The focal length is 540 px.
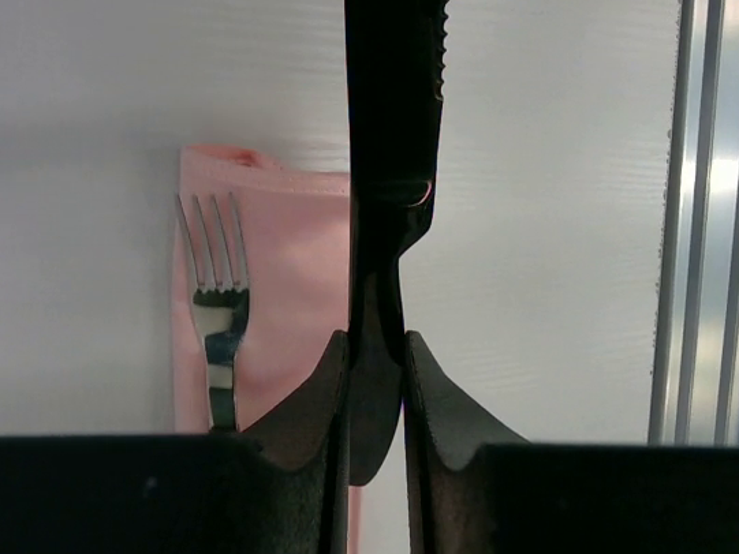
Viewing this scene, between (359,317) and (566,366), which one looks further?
(566,366)

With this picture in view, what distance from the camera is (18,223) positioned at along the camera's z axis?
0.214m

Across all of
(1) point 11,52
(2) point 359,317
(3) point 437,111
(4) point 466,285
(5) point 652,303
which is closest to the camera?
(3) point 437,111

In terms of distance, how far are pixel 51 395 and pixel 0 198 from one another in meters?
0.082

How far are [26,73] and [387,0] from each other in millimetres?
171

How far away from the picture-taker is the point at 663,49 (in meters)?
0.267

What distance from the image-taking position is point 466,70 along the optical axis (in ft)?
0.803

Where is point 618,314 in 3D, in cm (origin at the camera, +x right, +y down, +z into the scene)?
(13.6, 2.1, 28.7)

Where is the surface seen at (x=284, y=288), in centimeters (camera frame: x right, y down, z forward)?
(-3.5, 0.5, 22.4)

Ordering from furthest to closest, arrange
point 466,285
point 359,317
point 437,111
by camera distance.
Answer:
point 466,285 → point 359,317 → point 437,111

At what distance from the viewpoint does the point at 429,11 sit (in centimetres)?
10.2

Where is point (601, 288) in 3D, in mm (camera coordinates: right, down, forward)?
(124, 6, 281)

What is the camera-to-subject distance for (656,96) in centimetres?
27.0

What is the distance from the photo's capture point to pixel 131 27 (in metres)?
0.212

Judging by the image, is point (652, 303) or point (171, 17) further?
point (652, 303)

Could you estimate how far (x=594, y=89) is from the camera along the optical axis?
0.261 metres

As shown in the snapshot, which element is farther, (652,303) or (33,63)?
(652,303)

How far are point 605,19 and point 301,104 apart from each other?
0.156 meters

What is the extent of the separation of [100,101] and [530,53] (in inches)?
7.45

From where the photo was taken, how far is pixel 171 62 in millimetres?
217

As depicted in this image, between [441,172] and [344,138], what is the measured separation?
4.8 centimetres

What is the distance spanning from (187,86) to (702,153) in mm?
262

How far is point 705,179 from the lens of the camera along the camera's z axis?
0.285 m
